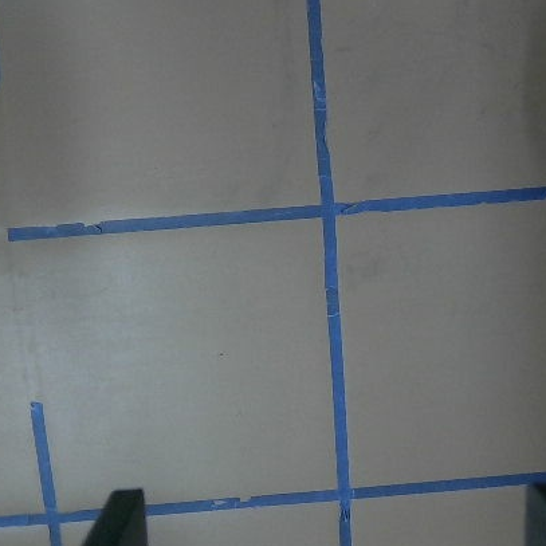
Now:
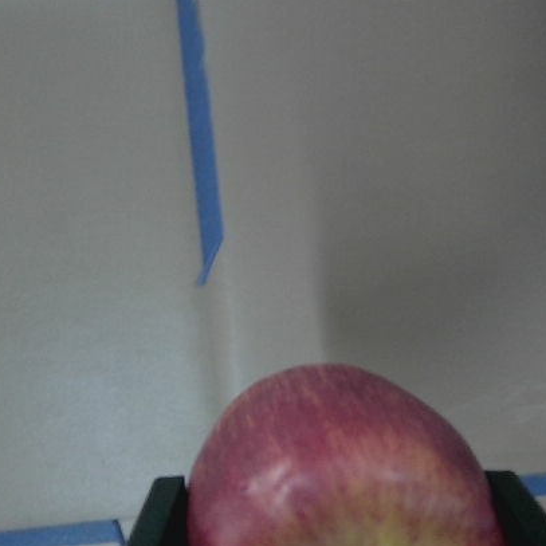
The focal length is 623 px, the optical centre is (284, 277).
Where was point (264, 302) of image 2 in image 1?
[47, 97]
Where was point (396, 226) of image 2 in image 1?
[124, 56]
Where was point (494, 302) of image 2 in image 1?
[180, 106]
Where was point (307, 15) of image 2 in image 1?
out of view
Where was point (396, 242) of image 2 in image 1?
[124, 66]
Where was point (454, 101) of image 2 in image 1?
out of view
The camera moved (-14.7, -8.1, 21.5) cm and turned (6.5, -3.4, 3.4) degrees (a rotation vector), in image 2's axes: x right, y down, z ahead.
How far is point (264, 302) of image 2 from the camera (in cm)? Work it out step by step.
Same point in image 1: (47, 97)
Lens distortion: small
Without the rotation = (47, 97) rotated by (-6.5, 3.4, -3.4) degrees = (86, 187)
Disparity in x = 86 - 264 = -178 px
Pixels from centre = 86 - 284 = -198 px
Depth = (focal length * move right - pixels from centre * move ahead) / disparity = (623 * (-14.7) - (-198) * 21.5) / (-178) = (-9158.1 - (-4257)) / (-178) = -4901.1 / (-178) = 27.5 cm
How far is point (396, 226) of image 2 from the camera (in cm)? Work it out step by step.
Same point in image 1: (124, 56)
Lens distortion: small
Without the rotation = (124, 56) rotated by (-6.5, 3.4, -3.4) degrees = (157, 143)
Disparity in x = 157 - 396 = -239 px
Pixels from centre = 157 - 284 = -127 px
Depth = (focal length * move right - pixels from centre * move ahead) / disparity = (623 * (-14.7) - (-127) * 21.5) / (-239) = (-9158.1 - (-2730.5)) / (-239) = -6427.6 / (-239) = 26.9 cm
